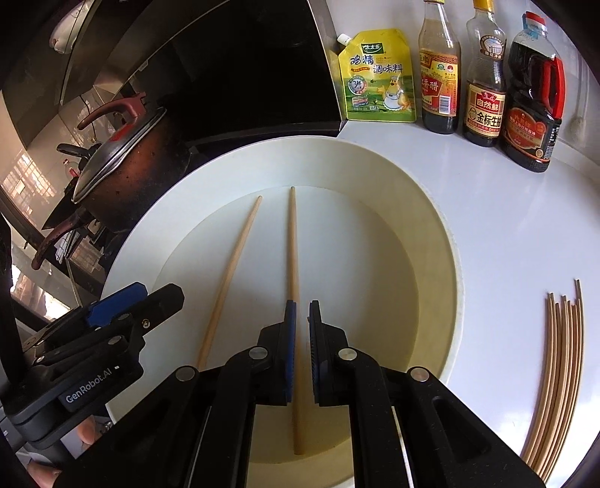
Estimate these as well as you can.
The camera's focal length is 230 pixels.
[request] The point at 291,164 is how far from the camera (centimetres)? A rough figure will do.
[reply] 22 cm.
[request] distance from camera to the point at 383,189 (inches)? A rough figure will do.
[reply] 7 in.
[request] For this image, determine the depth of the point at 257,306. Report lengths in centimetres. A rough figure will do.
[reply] 18 cm.
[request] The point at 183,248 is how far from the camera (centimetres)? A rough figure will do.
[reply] 24 cm.
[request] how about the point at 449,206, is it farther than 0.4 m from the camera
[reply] No.
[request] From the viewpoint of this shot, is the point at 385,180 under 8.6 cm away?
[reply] No.
